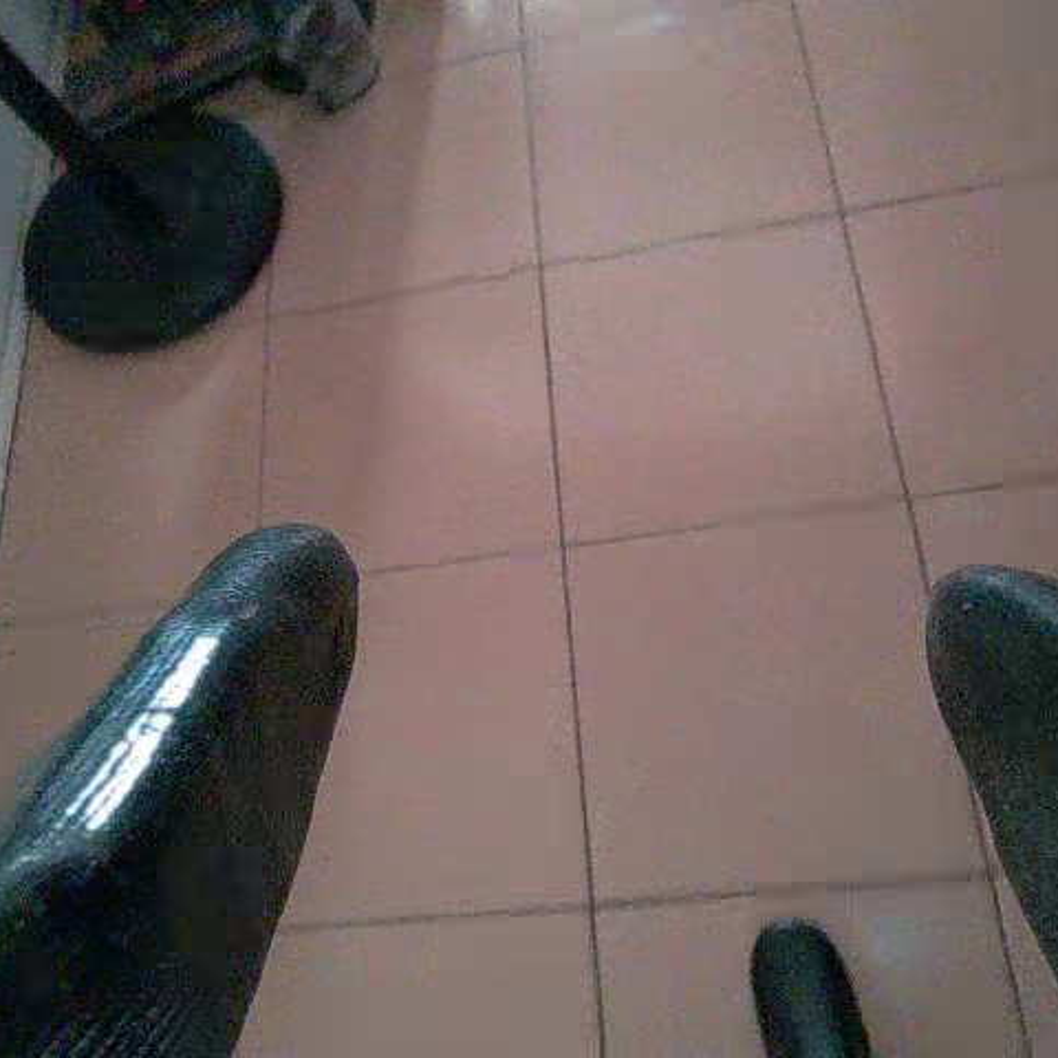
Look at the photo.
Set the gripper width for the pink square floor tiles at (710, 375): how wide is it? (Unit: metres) 0.286m
